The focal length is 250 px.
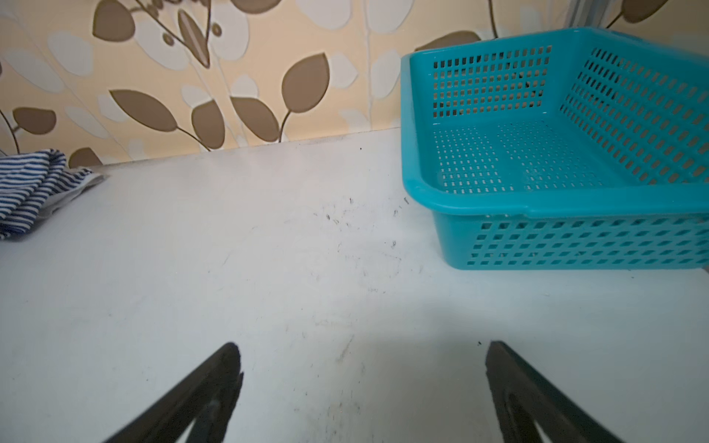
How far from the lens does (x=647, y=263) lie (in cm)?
19.8

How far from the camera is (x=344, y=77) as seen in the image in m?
0.453

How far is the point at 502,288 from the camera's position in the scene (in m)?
0.214

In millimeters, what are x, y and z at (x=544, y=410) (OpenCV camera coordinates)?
(50, 49, 67)

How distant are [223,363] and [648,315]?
0.279 m

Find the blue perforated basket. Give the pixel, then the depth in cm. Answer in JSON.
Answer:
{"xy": [422, 191], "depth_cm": 16.8}

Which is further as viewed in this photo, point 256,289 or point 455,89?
point 455,89

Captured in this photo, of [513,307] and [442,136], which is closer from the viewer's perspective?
[513,307]

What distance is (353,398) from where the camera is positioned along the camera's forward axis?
0.571 ft

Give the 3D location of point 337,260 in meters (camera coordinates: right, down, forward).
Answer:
(-0.021, 0.041, 0.264)

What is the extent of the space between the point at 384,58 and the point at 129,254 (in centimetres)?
47.1

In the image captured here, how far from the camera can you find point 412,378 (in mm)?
177

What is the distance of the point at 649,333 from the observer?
17.4cm

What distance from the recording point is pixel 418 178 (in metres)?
0.176

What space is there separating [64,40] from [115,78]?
69 millimetres

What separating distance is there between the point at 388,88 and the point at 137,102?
0.468 metres

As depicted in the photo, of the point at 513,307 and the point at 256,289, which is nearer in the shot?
the point at 513,307

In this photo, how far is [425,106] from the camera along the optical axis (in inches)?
16.38
